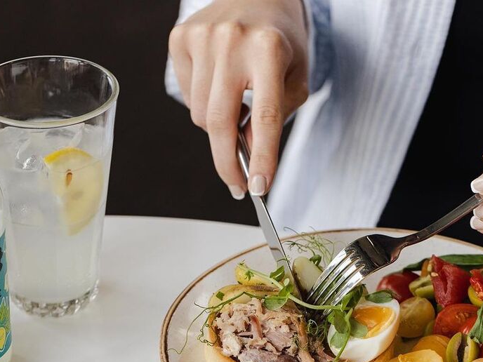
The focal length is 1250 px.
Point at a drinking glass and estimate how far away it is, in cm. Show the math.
Position in the image: (50, 172)
Endpoints: (43, 56), (58, 315)
Span in the image = √((58 − 43)² + (315 − 56)²) = 259 px
Physical span ≈ 15.5 cm
Depth = focal length × physical span / span in the image = 1250 × 15.5 / 259 = 74.8 cm
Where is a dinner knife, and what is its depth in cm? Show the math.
Position in the image: (262, 208)
Endpoints: (241, 120), (298, 294)
Span in the image = √((298 − 241)² + (294 − 120)²) = 183 px
Physical span ≈ 11.3 cm
Depth = focal length × physical span / span in the image = 1250 × 11.3 / 183 = 77.2 cm
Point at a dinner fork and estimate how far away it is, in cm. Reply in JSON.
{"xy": [392, 247], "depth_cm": 75.6}
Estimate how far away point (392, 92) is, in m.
0.961
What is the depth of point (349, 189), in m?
1.021
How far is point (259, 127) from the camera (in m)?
0.757
